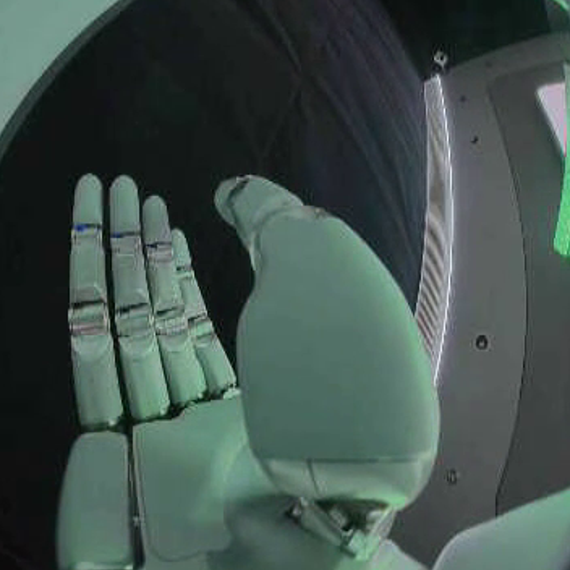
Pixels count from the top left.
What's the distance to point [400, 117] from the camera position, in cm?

approximately 125.9 centimeters

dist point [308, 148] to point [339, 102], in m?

approximately 0.337 meters

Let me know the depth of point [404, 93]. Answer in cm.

approximately 134.2 centimeters

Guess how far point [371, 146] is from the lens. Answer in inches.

approximately 40.3 inches

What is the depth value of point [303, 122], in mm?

approximately 766 millimeters

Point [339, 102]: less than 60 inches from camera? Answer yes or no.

yes

